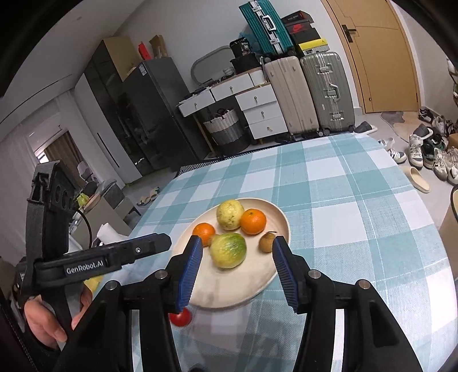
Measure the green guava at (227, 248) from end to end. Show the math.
Physical span ≈ 5.3 cm
Endpoints: (225, 232), (231, 269)
Span in pixels = √((231 - 225)² + (269 - 232)²) = 37 px
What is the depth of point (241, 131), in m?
1.825
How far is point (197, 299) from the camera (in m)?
0.212
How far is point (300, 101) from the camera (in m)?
1.346
